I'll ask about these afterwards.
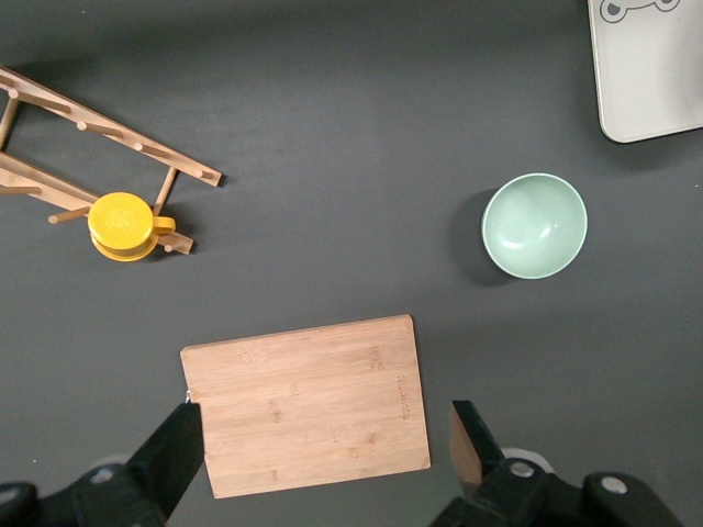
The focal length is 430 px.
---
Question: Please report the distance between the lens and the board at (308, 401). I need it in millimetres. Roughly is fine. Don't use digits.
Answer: six hundred fifteen millimetres

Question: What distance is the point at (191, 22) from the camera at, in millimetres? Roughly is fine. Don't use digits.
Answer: five hundred forty-five millimetres

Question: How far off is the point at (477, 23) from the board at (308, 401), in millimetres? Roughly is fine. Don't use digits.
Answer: five hundred sixty-four millimetres

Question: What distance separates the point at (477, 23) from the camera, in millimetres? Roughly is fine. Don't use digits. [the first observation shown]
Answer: five hundred fifty-two millimetres

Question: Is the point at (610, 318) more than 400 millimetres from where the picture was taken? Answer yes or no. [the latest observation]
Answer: yes

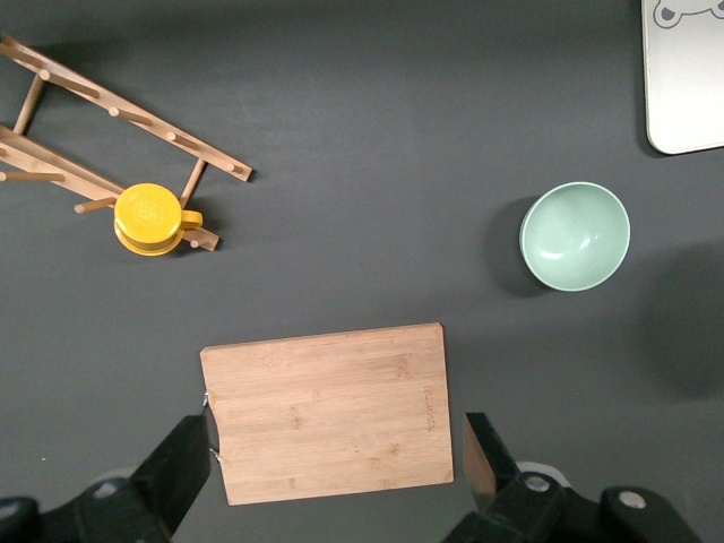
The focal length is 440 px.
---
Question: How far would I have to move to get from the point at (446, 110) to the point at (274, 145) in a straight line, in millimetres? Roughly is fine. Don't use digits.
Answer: two hundred twenty-six millimetres

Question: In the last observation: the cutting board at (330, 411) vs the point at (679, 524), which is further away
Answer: the cutting board at (330, 411)

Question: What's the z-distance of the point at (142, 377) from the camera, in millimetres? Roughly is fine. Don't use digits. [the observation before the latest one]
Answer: six hundred seventeen millimetres

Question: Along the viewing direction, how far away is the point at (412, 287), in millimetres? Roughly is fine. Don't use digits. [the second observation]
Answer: five hundred ninety-eight millimetres

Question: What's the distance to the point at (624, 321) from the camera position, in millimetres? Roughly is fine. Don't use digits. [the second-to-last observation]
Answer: six hundred seventeen millimetres

